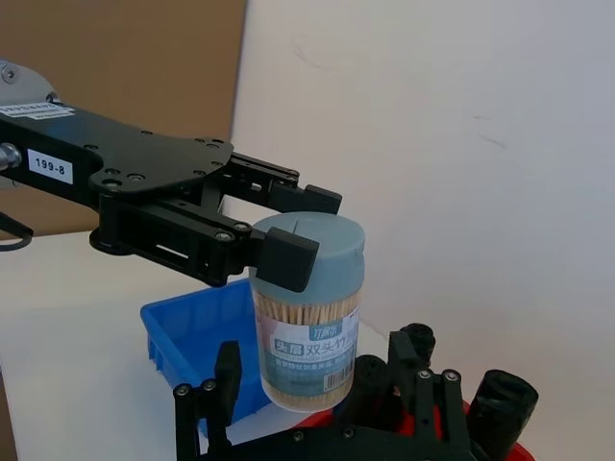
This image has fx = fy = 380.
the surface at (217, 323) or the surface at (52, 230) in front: The surface at (217, 323).
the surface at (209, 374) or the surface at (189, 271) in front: The surface at (189, 271).
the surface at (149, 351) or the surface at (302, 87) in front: The surface at (149, 351).
